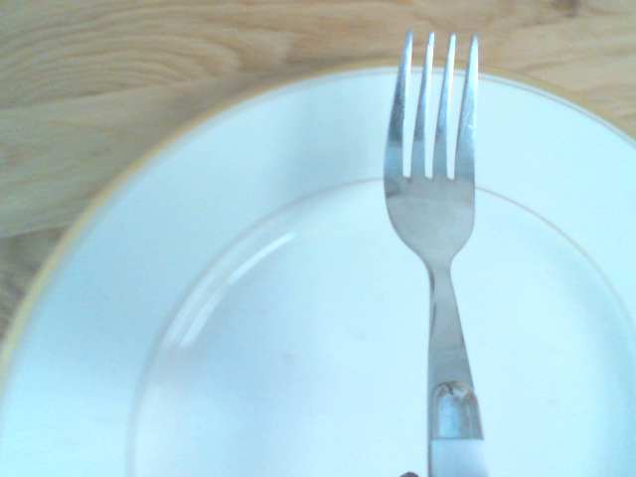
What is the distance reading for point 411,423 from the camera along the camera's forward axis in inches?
8.03

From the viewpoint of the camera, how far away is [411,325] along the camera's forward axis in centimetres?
21.1

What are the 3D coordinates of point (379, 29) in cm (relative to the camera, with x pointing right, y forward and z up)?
(2.3, 23.8, 8.0)

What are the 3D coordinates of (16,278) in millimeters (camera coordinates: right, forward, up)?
(-104, 210, -16)

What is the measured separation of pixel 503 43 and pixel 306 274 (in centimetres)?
12.1

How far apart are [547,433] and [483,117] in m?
0.111

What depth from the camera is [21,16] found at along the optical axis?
0.755 ft

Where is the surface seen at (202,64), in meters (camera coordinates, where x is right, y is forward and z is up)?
(-0.044, 0.230, 0.064)

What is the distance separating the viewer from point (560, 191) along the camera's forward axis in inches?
8.49

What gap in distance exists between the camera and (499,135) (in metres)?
0.215

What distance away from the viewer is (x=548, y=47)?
0.789 ft

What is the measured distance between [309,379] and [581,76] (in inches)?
6.20

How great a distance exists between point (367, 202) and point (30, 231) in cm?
11.9

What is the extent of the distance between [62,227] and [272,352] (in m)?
0.087

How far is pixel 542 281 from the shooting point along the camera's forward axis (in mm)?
218

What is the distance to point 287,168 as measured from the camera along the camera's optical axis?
8.22 inches

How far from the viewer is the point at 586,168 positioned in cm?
21.5

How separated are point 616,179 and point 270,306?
13.0 cm
